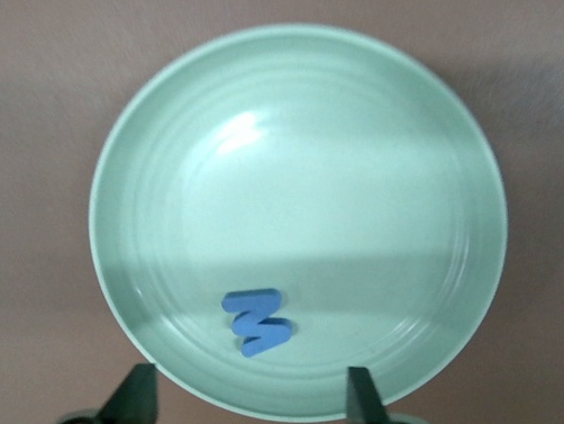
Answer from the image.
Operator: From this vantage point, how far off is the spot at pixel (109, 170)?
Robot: 0.209 m
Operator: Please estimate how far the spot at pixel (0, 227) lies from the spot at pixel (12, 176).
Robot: 0.033 m
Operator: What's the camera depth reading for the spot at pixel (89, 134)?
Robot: 0.228 m
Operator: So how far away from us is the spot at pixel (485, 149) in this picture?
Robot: 0.191 m
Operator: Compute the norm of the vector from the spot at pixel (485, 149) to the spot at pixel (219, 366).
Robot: 0.179 m
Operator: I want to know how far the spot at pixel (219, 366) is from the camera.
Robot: 0.246 m
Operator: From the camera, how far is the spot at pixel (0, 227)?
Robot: 0.245 m
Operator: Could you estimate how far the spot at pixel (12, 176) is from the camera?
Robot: 0.237 m
